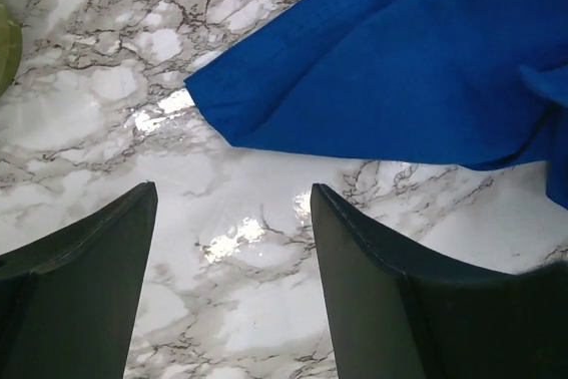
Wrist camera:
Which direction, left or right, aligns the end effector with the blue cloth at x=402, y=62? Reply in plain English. For alignment with the blue cloth at x=402, y=62, the direction of travel is right.
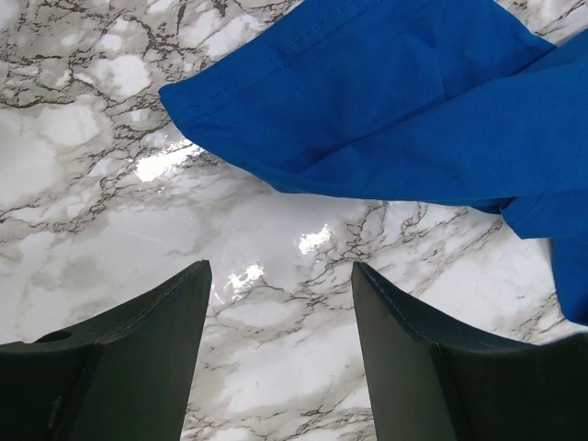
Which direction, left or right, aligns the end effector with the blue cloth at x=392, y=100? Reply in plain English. For alignment with the blue cloth at x=392, y=100, the direction of travel is right.
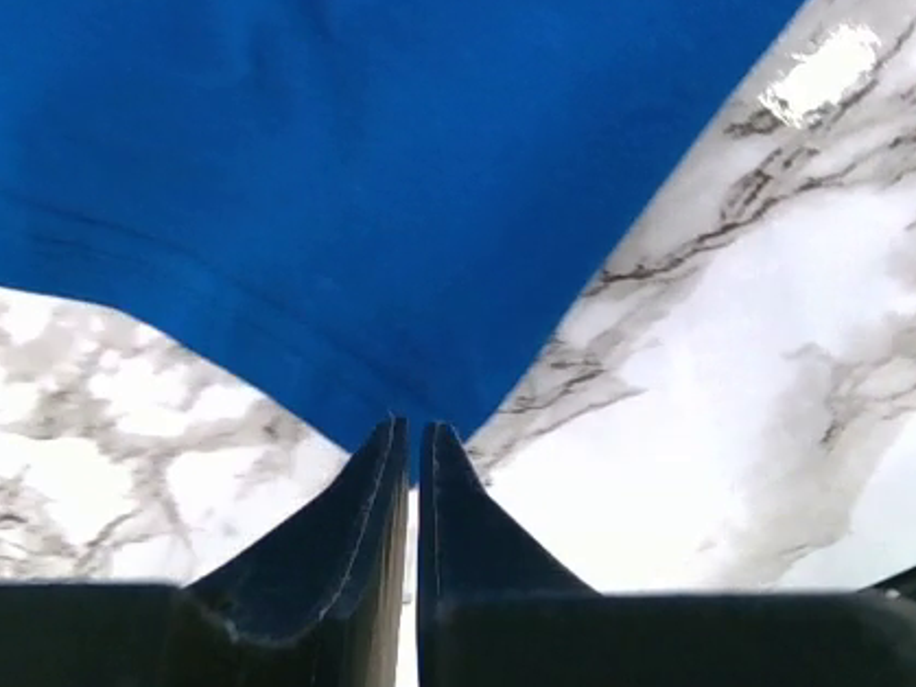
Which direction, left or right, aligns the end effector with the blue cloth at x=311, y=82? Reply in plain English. For alignment with the blue cloth at x=311, y=82, the direction of travel is left.
